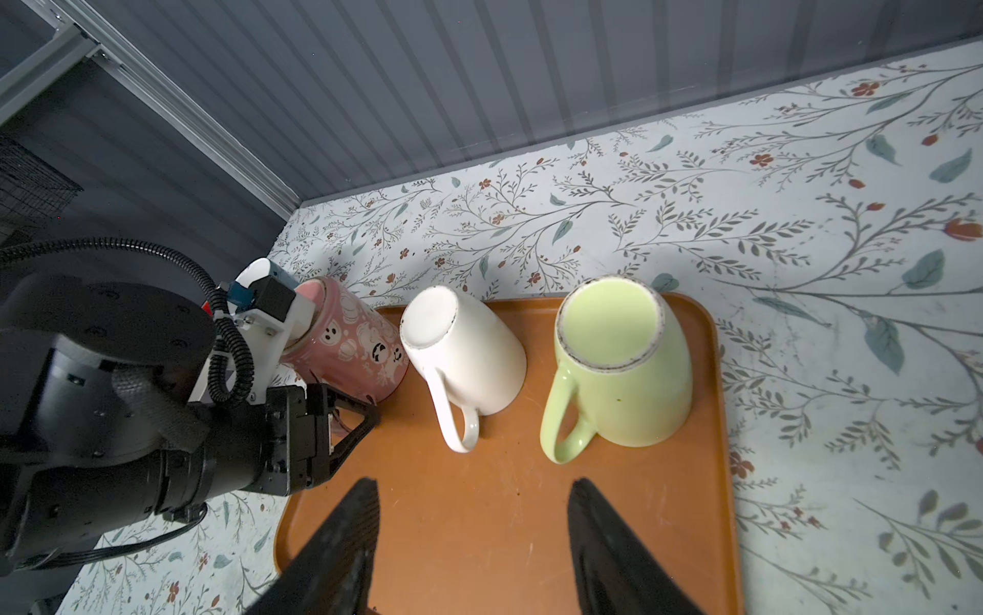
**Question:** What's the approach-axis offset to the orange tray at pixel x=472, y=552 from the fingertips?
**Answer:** 3.6 in

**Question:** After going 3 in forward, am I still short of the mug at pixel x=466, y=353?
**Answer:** yep

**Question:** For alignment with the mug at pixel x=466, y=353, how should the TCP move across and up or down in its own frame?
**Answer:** left: 0.4 in / down: 2.2 in

